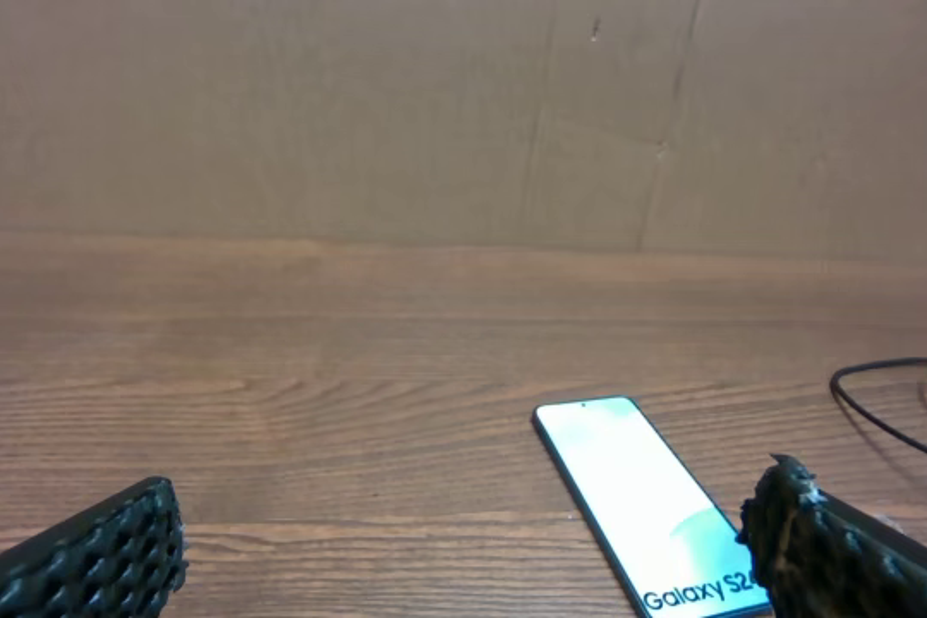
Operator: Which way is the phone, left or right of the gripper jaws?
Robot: right
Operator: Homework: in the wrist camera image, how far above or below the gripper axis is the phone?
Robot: down: 163 mm
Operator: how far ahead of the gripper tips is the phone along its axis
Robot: 141 mm
